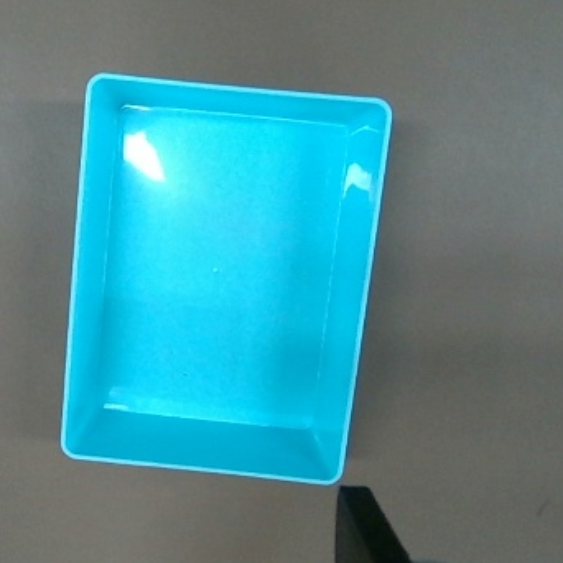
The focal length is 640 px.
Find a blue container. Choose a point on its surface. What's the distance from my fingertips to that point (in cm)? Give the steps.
Where the fingertips would meet: pixel (147, 523), depth ≈ 16.4 cm
Blue container: pixel (227, 208), depth ≈ 61.4 cm
Forward = object depth - fingertip depth = 61.4 - 16.4 = 45.0 cm
Right of the fingertips ≈ 4.9 cm
Down from the fingertips ≈ -13.3 cm
Distance = sqrt(forward^2 + right^2 + down^2) = sqrt(45.0^2 + 4.9^2 + (-13.3)^2) = 47.2 cm
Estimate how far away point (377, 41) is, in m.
0.591
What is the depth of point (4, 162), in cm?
61.5
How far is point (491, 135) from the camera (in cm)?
60.0
